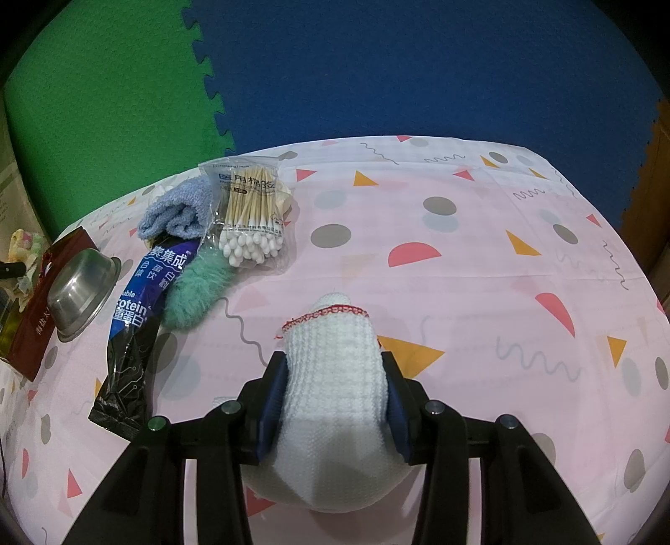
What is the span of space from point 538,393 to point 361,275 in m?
0.13

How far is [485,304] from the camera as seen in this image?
0.14 meters

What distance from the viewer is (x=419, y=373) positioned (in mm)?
119

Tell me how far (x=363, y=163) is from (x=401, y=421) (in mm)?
287

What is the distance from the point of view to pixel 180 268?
0.15 metres

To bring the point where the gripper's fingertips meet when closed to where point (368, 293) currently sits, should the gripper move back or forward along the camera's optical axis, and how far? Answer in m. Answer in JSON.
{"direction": "forward", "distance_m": 0.027}

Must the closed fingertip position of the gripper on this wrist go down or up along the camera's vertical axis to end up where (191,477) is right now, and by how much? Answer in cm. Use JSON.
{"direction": "down", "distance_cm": 6.0}

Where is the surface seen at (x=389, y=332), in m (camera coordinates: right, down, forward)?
(0.032, 0.024, 0.137)

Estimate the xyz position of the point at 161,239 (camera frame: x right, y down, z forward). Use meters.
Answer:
(-0.127, -0.037, 0.160)

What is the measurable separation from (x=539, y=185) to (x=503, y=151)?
109 millimetres

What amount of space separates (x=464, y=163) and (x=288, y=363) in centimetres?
31.7

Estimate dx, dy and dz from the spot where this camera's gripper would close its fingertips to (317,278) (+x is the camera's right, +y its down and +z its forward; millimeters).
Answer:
(-10, -43, 41)

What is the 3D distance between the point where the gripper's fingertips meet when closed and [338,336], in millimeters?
33

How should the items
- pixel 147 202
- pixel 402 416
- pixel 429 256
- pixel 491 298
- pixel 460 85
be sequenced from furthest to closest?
pixel 147 202
pixel 460 85
pixel 429 256
pixel 491 298
pixel 402 416

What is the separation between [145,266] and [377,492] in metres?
0.18

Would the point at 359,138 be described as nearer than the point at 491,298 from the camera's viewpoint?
No

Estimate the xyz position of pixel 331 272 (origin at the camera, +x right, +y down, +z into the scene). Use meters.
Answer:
(0.001, -0.011, 0.172)

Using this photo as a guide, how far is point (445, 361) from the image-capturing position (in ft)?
0.40

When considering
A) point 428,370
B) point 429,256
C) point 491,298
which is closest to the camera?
point 428,370

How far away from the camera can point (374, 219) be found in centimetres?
20.5

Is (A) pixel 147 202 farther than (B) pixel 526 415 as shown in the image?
Yes

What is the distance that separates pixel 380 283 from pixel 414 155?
0.23 m

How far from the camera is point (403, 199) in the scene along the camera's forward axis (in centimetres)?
22.1

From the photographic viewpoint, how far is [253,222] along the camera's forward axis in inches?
6.56

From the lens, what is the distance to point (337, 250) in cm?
18.6

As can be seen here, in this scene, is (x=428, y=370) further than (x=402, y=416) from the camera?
Yes

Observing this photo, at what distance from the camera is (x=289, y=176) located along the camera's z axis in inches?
11.16
